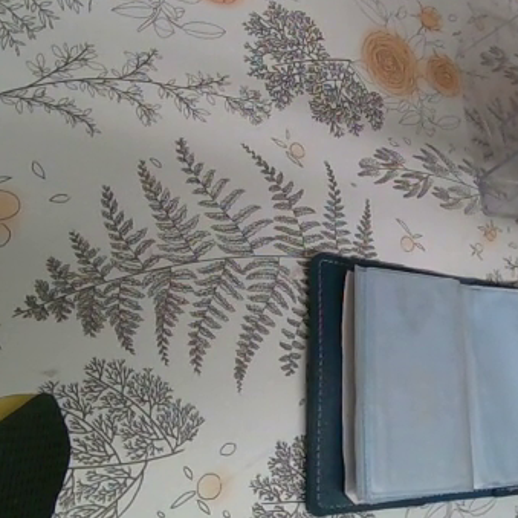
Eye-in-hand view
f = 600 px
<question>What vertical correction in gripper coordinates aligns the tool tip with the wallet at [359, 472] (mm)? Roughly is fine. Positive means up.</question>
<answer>-124</answer>
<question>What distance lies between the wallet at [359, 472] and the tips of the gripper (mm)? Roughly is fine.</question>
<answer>154</answer>
